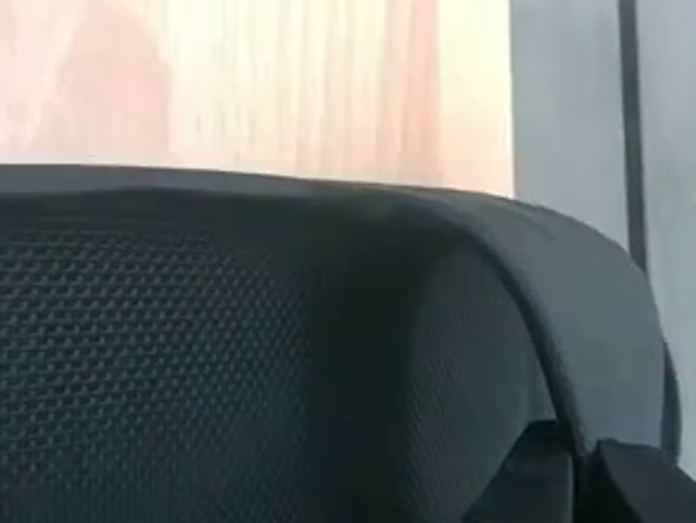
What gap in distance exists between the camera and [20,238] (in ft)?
0.385

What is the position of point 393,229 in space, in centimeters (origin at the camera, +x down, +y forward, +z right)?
(-0.6, 13.8, 0.8)

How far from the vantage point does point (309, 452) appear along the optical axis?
13.7cm

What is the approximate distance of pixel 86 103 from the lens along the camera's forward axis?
0.190m

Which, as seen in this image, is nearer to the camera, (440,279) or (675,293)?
(440,279)

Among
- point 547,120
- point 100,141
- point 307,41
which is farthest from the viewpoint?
point 547,120

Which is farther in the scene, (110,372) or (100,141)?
(100,141)

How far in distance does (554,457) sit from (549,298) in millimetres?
25

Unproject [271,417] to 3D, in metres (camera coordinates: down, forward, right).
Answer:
(0.026, 0.133, -0.012)

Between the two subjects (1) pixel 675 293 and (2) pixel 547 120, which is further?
(1) pixel 675 293

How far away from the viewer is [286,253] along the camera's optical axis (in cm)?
13.3

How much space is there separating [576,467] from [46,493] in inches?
3.00

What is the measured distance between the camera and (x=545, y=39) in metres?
1.763

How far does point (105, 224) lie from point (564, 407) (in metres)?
0.071

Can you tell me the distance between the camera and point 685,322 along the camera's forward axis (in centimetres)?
198.5

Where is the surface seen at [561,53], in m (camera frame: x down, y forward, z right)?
(-0.490, 1.790, 0.504)

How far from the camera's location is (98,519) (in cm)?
12.1

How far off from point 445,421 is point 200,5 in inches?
4.87

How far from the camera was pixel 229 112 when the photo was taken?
208 mm

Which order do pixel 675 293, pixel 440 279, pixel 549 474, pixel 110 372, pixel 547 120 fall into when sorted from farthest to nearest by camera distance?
pixel 675 293 → pixel 547 120 → pixel 440 279 → pixel 110 372 → pixel 549 474

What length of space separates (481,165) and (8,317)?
17.0 cm

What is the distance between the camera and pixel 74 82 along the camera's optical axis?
0.620ft
